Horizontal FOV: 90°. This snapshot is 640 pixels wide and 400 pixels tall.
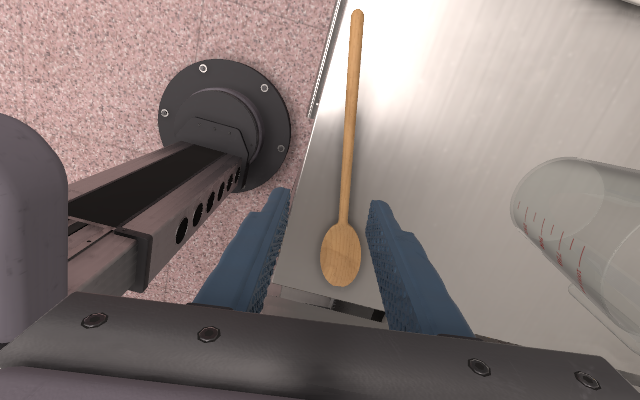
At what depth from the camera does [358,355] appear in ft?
0.22

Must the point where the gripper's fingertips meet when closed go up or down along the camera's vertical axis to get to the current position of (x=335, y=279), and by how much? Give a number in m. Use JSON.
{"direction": "down", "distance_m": 0.090}

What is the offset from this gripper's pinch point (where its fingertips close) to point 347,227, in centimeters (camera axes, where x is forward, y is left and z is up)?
(16.0, -2.6, -2.4)

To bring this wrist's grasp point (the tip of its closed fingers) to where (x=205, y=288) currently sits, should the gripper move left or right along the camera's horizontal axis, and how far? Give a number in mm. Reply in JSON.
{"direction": "left", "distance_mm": 41}

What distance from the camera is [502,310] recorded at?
0.41 m

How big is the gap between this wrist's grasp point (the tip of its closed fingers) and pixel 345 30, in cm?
19.8

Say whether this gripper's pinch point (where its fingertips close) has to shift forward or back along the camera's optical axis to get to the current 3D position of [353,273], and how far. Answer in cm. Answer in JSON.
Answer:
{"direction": "forward", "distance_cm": 17.9}

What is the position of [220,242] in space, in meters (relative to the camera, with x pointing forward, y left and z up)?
(1.375, 0.425, -0.182)

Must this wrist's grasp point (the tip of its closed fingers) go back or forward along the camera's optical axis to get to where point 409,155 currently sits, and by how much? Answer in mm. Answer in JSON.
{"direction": "forward", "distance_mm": 140}

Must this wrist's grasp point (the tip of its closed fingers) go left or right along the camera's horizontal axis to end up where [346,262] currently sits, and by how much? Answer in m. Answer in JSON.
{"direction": "right", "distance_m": 0.026}

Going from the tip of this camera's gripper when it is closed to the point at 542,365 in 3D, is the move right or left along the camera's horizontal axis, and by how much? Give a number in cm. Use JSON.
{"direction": "right", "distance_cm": 4.5}

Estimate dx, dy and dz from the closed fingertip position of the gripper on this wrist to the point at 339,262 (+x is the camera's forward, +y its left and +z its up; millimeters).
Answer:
(181, -18, -68)

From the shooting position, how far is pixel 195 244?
54.39 inches

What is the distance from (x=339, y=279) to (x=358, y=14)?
0.28 m

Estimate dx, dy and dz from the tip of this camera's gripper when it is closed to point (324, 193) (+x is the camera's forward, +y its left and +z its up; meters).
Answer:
(0.157, 0.000, 0.015)

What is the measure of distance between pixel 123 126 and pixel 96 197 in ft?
2.48

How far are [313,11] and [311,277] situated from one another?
0.98m

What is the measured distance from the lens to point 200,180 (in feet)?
2.64

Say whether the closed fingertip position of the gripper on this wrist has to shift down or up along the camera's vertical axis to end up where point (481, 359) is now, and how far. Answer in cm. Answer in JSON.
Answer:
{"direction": "down", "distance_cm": 2.8}

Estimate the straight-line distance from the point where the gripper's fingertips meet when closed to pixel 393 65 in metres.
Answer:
0.19
